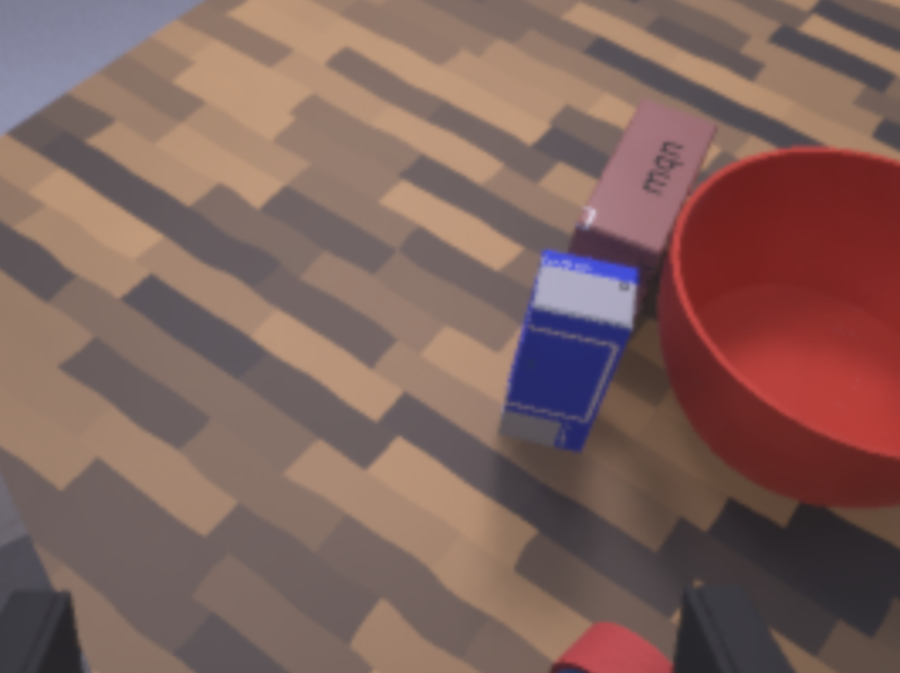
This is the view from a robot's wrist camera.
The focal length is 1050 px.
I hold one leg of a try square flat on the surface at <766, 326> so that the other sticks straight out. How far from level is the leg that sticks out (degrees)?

90°

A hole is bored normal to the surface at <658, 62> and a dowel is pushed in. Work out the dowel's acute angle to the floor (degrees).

90°

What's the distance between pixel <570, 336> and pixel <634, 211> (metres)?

0.054 m

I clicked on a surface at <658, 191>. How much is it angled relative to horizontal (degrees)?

0°

